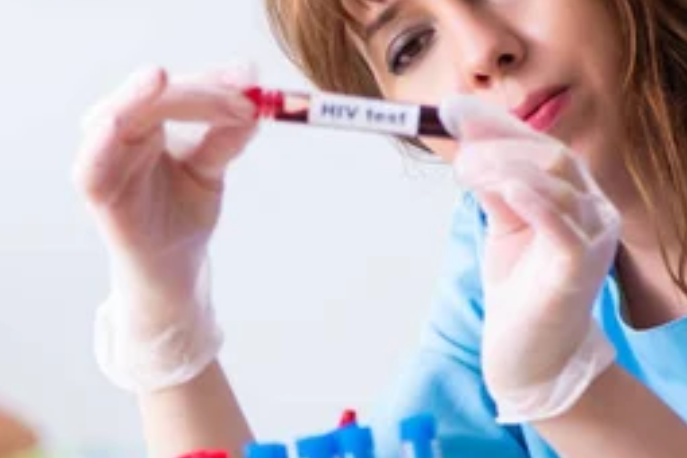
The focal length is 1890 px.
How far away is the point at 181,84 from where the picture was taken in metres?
1.11

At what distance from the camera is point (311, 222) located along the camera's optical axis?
4793mm

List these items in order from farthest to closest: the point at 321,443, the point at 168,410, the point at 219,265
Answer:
the point at 219,265 > the point at 168,410 > the point at 321,443

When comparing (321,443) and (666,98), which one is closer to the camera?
(321,443)

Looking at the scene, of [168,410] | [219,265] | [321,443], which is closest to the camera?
[321,443]

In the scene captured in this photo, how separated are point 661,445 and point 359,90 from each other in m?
0.55

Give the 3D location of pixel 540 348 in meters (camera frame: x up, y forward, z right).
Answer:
(-0.06, 1.01, 0.10)

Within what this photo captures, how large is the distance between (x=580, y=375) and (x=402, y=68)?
417 millimetres

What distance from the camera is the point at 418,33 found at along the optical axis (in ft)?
4.41

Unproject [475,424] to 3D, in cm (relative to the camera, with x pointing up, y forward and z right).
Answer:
(-15, 144, 10)

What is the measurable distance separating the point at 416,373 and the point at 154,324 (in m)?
0.31

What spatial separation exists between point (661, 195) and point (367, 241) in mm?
3435

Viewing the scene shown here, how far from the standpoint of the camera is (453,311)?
4.92 ft

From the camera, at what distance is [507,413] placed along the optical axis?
1.05 m

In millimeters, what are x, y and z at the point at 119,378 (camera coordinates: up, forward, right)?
(-102, 1287, -153)

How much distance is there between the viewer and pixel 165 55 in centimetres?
487

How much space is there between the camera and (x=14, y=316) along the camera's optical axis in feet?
15.8

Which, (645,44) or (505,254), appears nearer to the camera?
(505,254)

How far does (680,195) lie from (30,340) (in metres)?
3.65

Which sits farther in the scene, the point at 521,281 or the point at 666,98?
the point at 666,98

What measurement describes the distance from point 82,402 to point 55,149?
0.66 meters

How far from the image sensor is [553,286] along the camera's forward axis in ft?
3.31

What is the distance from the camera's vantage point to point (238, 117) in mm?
1132
